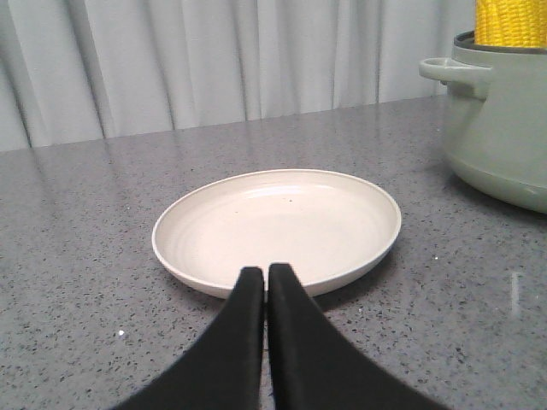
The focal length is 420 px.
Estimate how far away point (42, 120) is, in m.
0.709
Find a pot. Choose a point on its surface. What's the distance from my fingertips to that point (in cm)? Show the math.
Where the fingertips would meet: pixel (263, 296), depth ≈ 12.0 cm
Pot: pixel (494, 136), depth ≈ 33.3 cm
Ahead = object depth - fingertip depth = 33.3 - 12.0 = 21.3 cm
Right of the fingertips ≈ 18.3 cm
Down from the fingertips ≈ -7.5 cm
Distance = sqrt(ahead^2 + right^2 + down^2) = sqrt(21.3^2 + 18.3^2 + (-7.5)^2) = 29.1 cm
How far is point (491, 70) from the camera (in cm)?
32.2
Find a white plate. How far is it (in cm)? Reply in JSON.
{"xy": [327, 222], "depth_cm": 35.2}
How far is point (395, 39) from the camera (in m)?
0.723
